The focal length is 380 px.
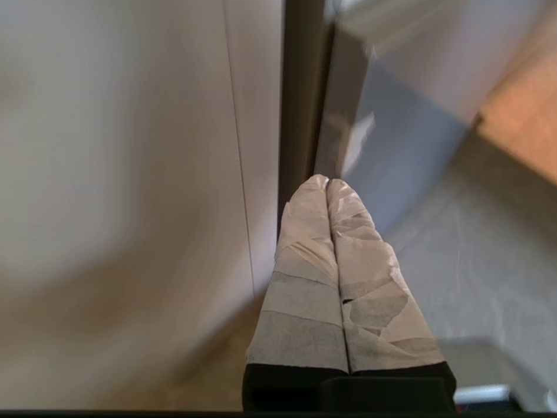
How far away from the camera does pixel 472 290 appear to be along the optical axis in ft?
3.55

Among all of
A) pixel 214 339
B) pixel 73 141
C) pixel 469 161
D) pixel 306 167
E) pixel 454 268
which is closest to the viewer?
pixel 73 141

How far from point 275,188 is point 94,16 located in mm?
400

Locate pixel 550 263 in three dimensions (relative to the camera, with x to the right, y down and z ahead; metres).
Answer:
(0.821, 0.166, 1.127)

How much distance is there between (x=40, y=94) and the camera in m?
0.26

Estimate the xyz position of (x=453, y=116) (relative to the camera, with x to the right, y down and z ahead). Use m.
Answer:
(0.364, -0.193, 0.790)

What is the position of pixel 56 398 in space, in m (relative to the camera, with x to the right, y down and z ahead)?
(-0.319, 0.272, 0.556)

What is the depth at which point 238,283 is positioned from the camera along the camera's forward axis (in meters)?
0.80

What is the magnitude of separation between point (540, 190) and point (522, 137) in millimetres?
239

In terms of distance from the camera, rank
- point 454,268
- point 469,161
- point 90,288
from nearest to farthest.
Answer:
point 90,288 < point 454,268 < point 469,161

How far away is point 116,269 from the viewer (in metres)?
0.45

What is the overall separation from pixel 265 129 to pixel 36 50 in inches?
10.75

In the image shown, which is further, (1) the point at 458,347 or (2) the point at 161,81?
(1) the point at 458,347

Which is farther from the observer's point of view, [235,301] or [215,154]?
[235,301]

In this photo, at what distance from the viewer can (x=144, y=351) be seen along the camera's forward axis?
673 mm

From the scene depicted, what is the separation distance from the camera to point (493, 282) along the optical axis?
1095 mm

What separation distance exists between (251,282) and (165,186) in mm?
475

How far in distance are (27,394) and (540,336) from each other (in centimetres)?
116.0

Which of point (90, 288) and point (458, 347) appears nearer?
point (90, 288)

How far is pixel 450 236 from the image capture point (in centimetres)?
117.2

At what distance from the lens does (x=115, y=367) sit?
62.8 centimetres

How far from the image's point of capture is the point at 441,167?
3.678 feet

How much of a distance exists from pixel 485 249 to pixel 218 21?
1.11 m
